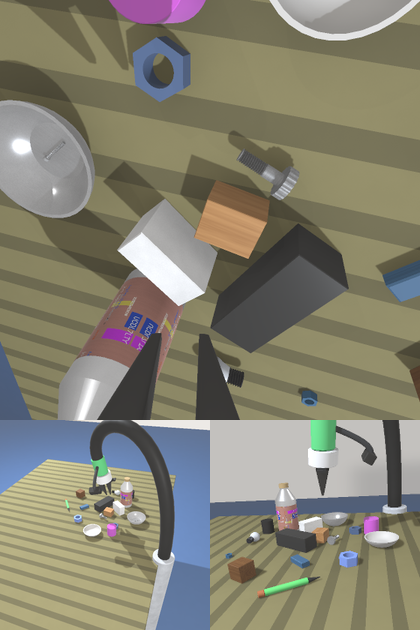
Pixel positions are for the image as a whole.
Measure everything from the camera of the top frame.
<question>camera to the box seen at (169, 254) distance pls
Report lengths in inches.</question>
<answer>It's roughly 9.1 in from the lens.</answer>
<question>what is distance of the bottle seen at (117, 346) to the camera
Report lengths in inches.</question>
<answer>I'd estimate 9.2 in.</answer>
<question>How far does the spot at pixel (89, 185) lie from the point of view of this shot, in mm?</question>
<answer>231 mm, roughly.</answer>
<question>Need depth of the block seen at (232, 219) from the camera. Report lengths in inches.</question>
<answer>Somewhere near 8.6 in.</answer>
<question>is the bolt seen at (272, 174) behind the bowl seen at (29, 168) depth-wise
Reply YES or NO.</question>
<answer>NO</answer>
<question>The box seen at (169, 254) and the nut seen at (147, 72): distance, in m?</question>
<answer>Around 0.126 m, point to point.</answer>
